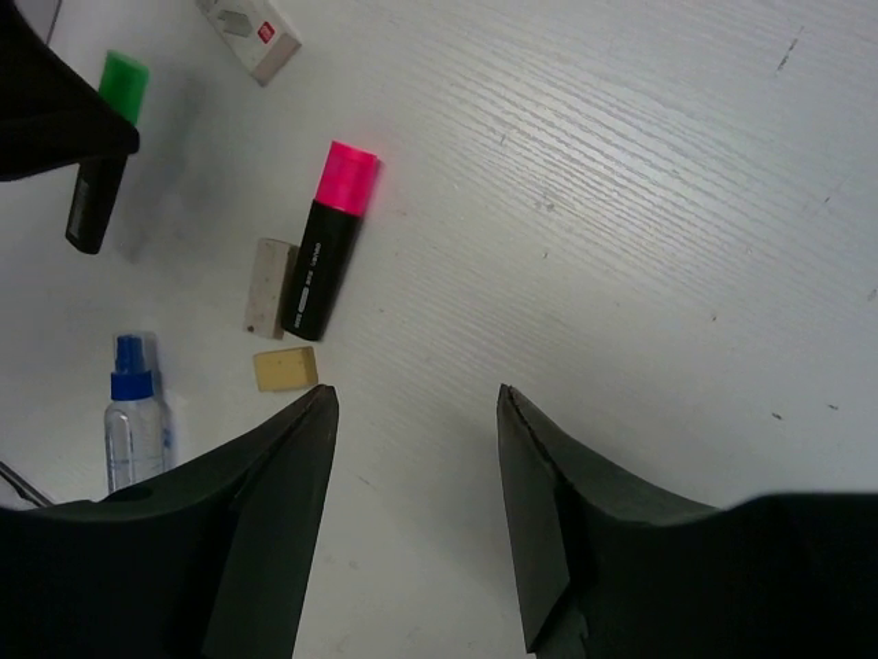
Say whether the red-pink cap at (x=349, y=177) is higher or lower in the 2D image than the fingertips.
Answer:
higher
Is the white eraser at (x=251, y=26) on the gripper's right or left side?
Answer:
left
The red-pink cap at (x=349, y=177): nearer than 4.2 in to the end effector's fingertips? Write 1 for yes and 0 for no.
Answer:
0
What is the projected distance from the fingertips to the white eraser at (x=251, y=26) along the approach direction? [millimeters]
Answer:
220
